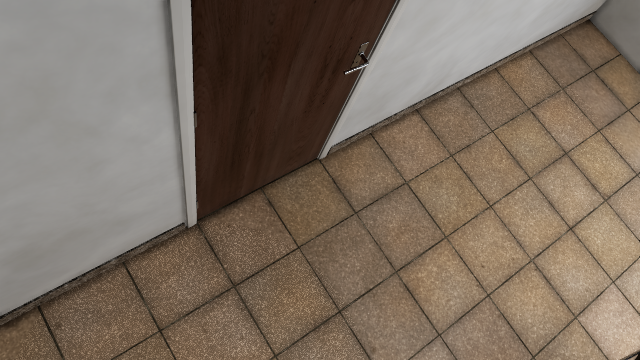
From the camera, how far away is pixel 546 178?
312.2 centimetres

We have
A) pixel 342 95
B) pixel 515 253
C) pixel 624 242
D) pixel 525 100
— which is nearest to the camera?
pixel 342 95

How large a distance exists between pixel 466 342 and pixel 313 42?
6.075 ft

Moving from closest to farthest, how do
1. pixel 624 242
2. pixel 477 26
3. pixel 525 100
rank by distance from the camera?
pixel 477 26 < pixel 624 242 < pixel 525 100

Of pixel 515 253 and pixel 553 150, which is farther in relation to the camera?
pixel 553 150

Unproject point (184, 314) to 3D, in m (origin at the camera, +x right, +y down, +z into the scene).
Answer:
(-0.659, 0.655, 2.273)

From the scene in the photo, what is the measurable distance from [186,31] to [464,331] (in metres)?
2.172

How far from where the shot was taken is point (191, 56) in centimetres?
122.7

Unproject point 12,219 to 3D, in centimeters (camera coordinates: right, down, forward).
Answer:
(-93.4, 12.0, 141.9)

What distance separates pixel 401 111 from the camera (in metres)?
2.957

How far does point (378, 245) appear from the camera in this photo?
2652 millimetres

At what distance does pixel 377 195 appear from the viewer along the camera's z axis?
9.115ft

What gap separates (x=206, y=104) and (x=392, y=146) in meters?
1.655

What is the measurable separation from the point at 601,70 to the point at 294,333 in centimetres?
315.5

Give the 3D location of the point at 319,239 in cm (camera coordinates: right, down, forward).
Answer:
(-0.3, 32.9, 258.5)

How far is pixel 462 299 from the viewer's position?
2.636 meters

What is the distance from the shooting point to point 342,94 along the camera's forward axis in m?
2.133

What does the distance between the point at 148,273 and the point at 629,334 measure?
277.8 cm

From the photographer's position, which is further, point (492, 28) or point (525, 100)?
point (525, 100)

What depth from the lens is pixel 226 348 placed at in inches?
88.77

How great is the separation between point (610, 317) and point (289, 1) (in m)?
2.718

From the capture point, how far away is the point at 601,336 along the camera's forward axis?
2.742m

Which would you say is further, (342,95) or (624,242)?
(624,242)
